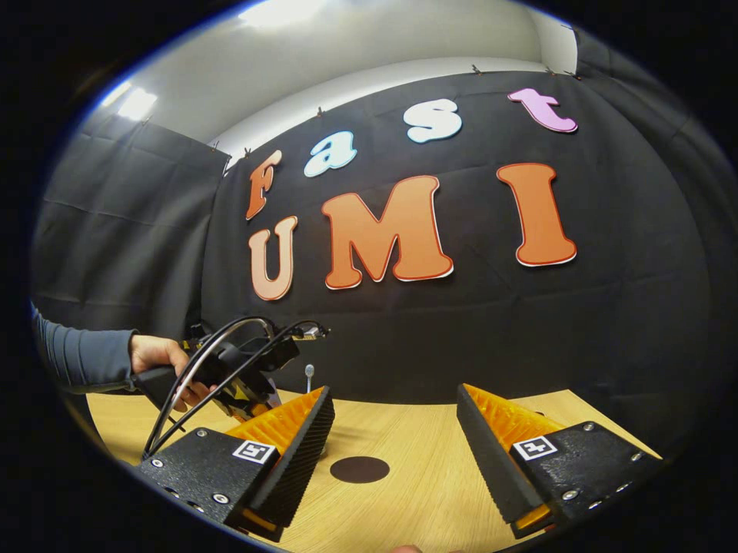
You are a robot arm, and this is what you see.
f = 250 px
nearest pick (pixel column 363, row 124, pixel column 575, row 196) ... Pixel column 575, row 196.
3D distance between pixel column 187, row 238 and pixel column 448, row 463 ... 1.35 m.
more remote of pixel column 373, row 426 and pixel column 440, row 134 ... Pixel column 440, row 134.
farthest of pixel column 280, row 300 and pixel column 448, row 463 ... Pixel column 280, row 300.
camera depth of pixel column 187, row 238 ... 0.95 m.
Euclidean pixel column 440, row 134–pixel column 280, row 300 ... 0.80 m.
